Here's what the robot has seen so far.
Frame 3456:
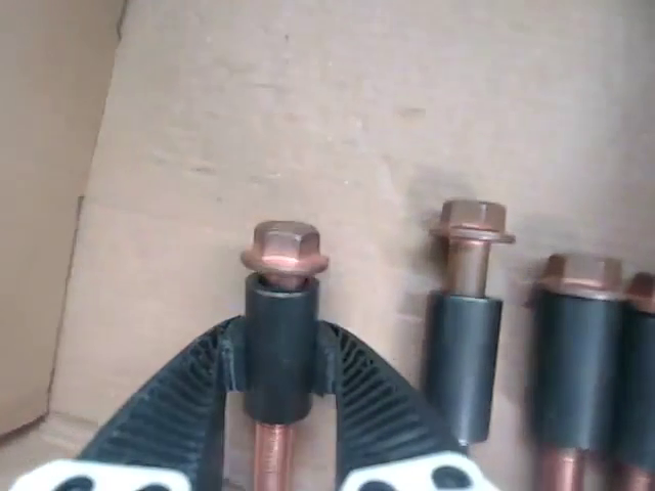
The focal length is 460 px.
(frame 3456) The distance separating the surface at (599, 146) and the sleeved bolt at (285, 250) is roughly 93 millimeters.
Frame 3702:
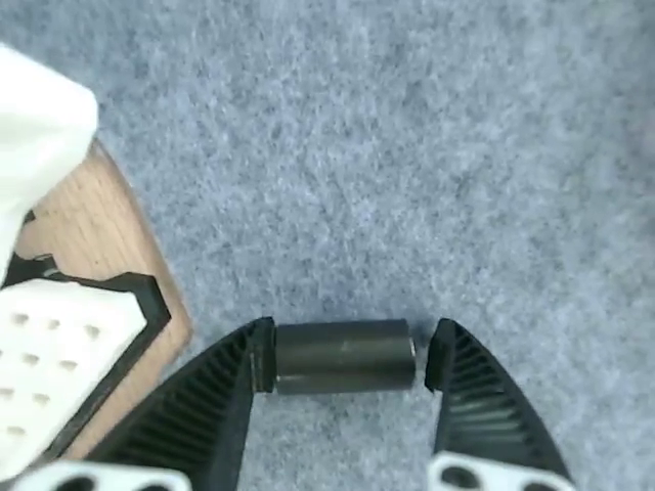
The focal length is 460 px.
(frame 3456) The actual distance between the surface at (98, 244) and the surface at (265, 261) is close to 71 millimeters.
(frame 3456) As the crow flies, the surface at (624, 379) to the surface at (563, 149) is 62 millimeters.
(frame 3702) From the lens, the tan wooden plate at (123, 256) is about 127 millimeters away.
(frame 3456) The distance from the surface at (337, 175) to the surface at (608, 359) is 84 millimeters.
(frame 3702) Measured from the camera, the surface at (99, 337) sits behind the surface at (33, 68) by 37 millimeters.
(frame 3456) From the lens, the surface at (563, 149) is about 131 millimeters away.
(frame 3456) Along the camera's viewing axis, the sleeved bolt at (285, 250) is 107 millimeters out.
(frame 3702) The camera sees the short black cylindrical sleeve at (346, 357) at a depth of 114 millimeters.
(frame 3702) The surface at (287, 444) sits 129 millimeters from the camera.
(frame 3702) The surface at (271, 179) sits 120 millimeters from the camera.
